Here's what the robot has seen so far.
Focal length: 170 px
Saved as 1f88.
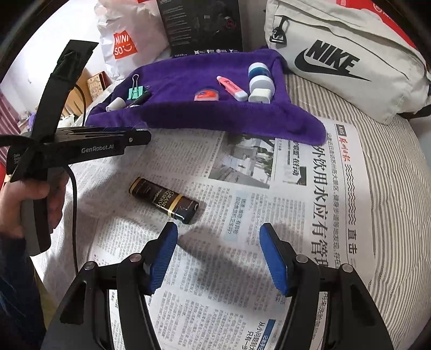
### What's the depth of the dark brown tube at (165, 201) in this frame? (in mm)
144 millimeters

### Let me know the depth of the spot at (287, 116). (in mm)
153 millimeters

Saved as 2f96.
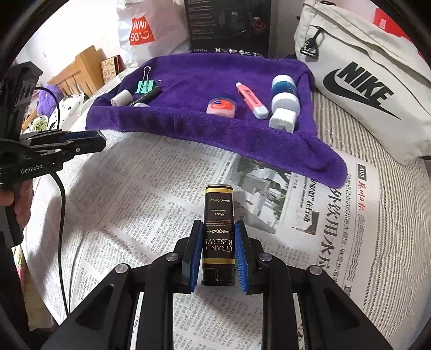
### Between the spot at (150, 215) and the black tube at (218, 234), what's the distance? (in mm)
71 millimeters

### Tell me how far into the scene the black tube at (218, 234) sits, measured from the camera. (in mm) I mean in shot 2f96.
113 millimeters

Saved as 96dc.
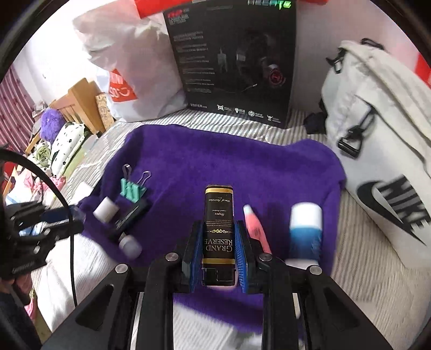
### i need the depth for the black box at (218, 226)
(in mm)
116 millimeters

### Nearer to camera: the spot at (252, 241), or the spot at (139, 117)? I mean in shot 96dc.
the spot at (252, 241)

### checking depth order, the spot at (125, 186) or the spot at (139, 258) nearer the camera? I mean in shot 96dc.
the spot at (139, 258)

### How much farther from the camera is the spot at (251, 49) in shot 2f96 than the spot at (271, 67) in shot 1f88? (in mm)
58 millimeters

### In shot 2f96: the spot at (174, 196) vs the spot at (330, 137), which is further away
the spot at (330, 137)

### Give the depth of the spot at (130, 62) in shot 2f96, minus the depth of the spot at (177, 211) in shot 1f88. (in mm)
220 millimeters

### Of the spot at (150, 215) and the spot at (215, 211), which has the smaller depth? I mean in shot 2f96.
the spot at (215, 211)

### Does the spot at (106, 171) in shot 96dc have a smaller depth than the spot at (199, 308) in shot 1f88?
no

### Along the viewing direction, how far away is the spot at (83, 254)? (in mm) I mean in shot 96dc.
187 millimeters

